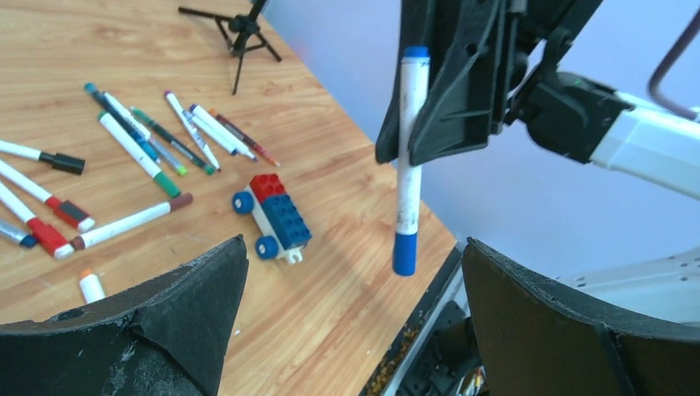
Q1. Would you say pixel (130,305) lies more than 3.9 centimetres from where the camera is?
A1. Yes.

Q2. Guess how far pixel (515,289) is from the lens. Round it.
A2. 10 centimetres.

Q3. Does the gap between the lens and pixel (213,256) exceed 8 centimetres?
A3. Yes.

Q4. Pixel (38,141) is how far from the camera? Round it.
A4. 36 centimetres.

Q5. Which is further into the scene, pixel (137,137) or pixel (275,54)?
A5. Pixel (275,54).

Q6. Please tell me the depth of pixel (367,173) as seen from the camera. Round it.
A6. 68 centimetres.

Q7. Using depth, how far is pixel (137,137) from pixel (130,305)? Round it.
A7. 40 centimetres.

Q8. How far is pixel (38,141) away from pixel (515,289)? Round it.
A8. 44 centimetres.

